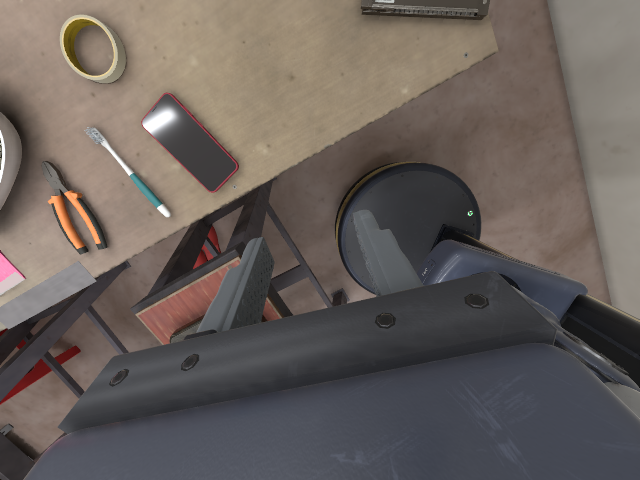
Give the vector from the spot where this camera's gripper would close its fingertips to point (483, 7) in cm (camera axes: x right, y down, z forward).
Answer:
(25.2, -35.0, 22.7)

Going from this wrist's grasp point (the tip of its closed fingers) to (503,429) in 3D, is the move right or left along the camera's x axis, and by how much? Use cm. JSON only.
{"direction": "right", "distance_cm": 3.1}

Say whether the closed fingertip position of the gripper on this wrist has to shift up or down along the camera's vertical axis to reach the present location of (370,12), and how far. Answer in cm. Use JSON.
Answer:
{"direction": "up", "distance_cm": 34.9}

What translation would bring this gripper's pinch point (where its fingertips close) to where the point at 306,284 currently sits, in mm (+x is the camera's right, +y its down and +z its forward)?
(-67, 240, 1207)

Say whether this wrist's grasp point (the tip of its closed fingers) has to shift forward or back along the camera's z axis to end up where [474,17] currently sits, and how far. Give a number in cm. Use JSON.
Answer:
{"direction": "forward", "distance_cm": 23.8}

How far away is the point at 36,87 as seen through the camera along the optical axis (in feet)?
1.39

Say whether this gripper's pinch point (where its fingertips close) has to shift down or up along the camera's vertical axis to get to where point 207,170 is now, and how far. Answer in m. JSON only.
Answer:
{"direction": "up", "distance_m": 0.124}

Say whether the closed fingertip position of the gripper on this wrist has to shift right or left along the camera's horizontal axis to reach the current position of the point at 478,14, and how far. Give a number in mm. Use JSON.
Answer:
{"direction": "right", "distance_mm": 246}

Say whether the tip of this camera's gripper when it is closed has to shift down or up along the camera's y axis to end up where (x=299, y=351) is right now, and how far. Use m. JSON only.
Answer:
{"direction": "down", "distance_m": 0.027}

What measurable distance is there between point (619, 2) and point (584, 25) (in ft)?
0.38

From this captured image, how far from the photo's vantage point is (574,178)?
3.978ft

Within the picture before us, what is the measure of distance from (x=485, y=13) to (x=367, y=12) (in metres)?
0.18

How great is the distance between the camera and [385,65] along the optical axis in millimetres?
418

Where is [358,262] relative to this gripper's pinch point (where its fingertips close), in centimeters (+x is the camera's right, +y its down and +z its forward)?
(16.5, 9.4, 89.7)

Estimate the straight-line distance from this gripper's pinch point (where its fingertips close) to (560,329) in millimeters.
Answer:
407

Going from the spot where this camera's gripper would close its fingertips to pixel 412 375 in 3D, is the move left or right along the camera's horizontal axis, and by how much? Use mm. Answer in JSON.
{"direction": "right", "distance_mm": 22}

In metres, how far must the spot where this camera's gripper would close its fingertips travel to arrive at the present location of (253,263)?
0.04

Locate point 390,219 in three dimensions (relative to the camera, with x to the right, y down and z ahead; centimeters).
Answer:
(27.8, -8.1, 100.1)

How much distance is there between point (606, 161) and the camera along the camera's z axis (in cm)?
108.6
